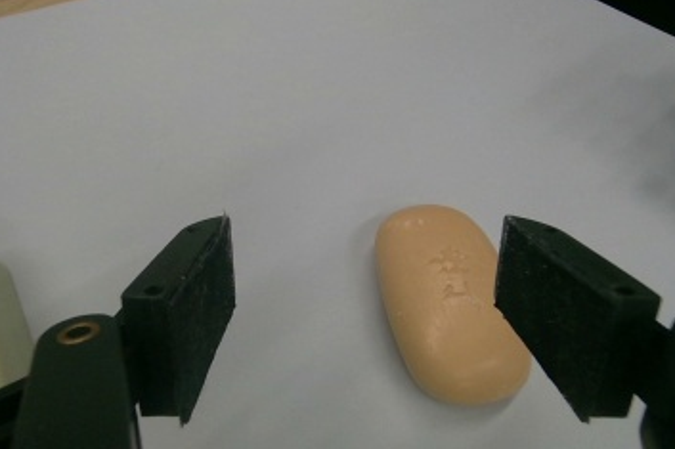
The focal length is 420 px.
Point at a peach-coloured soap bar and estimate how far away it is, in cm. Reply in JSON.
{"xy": [463, 350], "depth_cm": 15.5}
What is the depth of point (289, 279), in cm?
19.2
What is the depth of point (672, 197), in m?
0.240
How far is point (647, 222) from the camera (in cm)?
22.7
